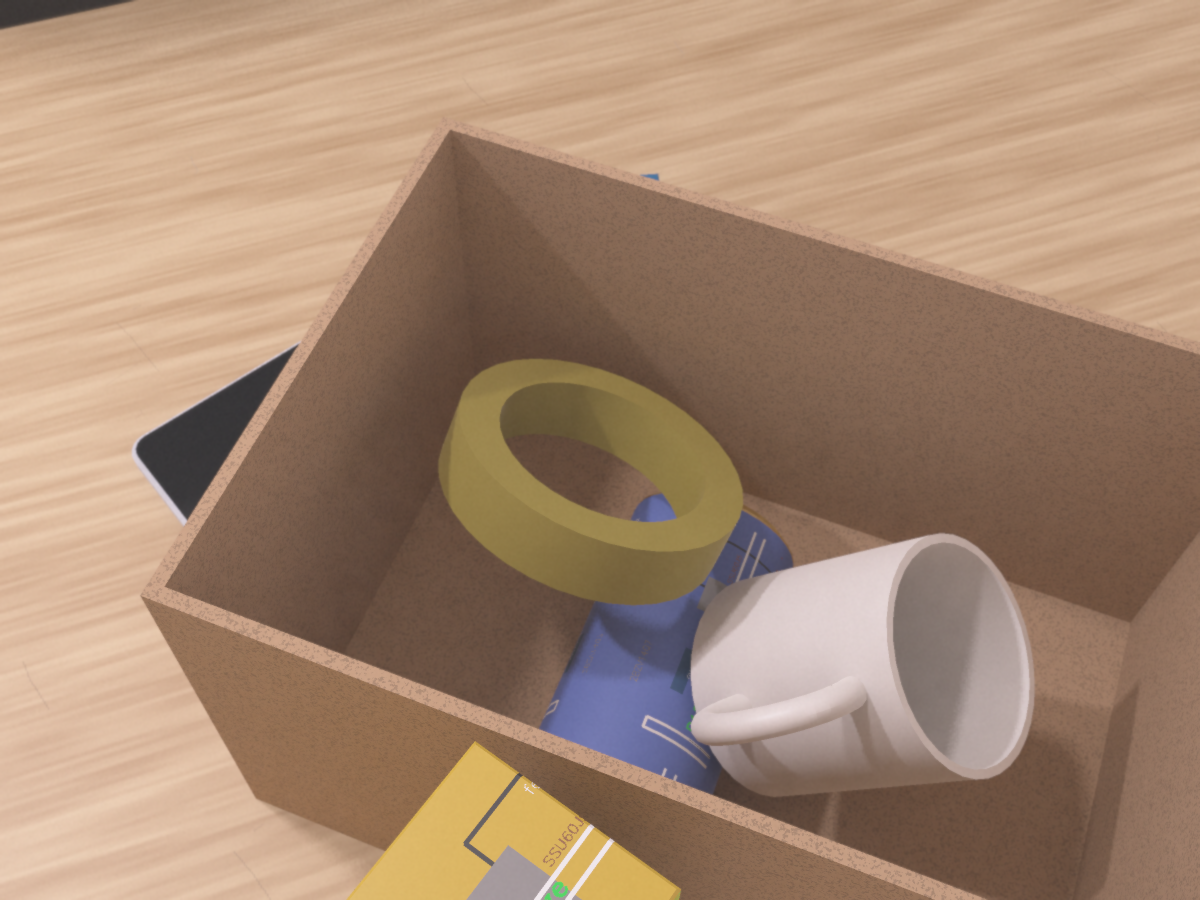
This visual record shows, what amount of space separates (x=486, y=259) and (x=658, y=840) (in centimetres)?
24.2

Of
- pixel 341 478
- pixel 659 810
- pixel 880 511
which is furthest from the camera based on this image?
pixel 880 511

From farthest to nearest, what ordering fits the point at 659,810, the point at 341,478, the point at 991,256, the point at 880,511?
the point at 991,256 → the point at 880,511 → the point at 341,478 → the point at 659,810

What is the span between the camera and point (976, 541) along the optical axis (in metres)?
0.57

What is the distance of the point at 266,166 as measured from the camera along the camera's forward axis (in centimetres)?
71.2

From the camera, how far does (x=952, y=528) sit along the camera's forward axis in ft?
1.88

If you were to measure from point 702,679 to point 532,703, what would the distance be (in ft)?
0.32

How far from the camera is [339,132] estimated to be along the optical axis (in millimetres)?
725

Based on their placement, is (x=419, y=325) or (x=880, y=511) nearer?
(x=419, y=325)

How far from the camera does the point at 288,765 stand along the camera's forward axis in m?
0.48

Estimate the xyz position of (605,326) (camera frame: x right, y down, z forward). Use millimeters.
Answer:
(2, -48, 551)

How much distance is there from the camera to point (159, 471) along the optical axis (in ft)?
1.99

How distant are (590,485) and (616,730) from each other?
15.2cm

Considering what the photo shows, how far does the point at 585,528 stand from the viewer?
1.479ft

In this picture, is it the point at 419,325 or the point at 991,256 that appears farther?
the point at 991,256

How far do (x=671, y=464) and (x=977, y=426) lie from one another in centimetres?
11.1

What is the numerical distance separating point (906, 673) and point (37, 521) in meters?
0.36

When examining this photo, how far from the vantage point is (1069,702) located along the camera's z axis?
561 millimetres

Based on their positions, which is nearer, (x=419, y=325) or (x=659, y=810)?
(x=659, y=810)

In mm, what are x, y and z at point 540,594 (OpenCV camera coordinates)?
(-24, 59, 583)

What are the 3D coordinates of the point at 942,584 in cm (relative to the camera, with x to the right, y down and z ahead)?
(11.8, 4.6, 49.1)

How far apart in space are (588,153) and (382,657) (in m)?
0.29

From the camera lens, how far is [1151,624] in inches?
21.32
